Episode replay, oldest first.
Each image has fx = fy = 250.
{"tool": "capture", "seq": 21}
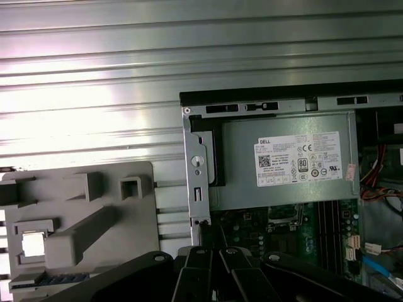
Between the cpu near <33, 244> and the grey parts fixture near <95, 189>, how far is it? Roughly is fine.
119 mm
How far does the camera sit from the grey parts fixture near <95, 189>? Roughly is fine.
346 mm
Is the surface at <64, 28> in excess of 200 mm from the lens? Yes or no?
yes
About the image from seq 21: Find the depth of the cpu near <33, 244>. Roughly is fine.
350 mm
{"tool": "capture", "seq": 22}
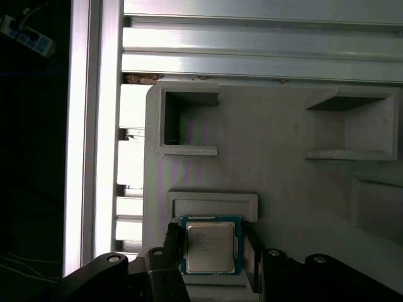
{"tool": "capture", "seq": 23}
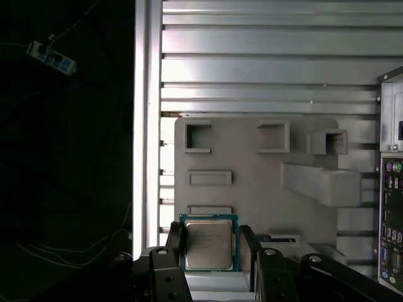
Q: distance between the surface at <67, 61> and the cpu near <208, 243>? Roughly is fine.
1317 mm
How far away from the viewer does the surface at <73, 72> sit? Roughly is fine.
1187 mm
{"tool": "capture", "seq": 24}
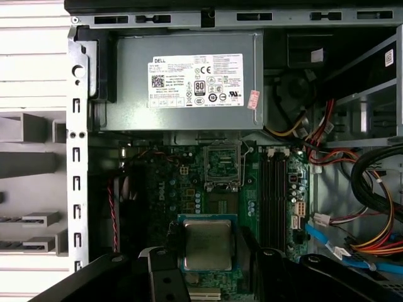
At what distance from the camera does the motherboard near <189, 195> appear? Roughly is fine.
345 mm
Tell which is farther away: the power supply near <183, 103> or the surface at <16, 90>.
the surface at <16, 90>
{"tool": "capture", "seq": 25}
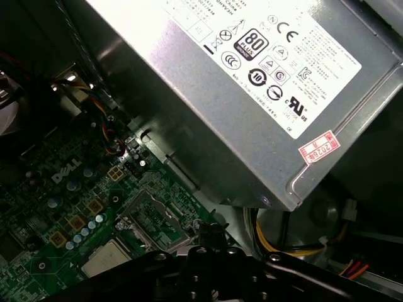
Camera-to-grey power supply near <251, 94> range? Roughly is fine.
88 mm
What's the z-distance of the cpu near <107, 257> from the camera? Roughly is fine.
197 mm
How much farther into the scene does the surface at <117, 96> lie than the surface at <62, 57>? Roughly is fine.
38 mm
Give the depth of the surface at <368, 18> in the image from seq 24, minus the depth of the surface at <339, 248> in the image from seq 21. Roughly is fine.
-172 mm
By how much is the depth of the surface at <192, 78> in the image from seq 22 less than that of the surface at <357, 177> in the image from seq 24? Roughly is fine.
120 mm
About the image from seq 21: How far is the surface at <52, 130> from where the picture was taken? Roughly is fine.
368 mm
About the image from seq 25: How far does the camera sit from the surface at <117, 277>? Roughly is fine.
93 mm
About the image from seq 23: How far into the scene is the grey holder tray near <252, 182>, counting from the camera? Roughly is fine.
333 mm
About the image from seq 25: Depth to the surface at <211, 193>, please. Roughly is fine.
198 mm
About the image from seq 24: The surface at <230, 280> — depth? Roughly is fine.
344 mm
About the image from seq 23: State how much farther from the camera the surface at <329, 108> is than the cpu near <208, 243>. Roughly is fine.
180 mm
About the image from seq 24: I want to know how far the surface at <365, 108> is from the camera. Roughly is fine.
324 mm
